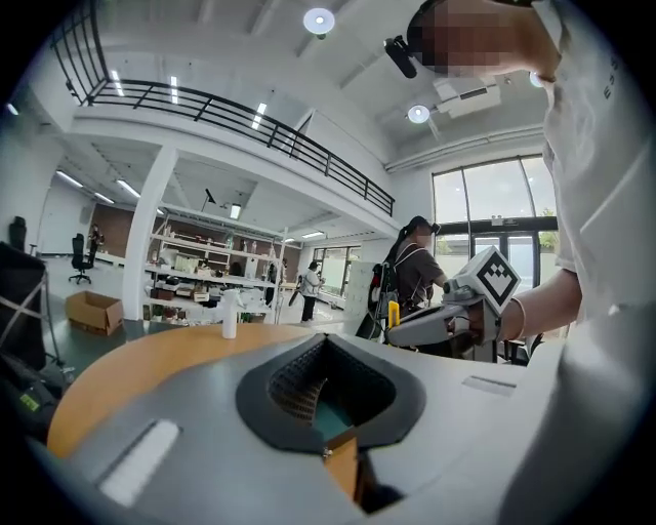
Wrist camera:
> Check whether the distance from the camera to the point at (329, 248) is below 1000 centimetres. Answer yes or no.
Yes
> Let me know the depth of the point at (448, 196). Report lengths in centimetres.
That's 351.8 centimetres.
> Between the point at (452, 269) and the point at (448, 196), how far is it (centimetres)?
Somewhere around 204.9 centimetres.
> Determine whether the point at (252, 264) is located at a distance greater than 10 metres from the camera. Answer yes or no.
No
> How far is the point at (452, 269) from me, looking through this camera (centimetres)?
It's roughly 327.9 centimetres from the lens.
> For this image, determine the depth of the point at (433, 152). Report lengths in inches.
About 128.0 inches from the camera.
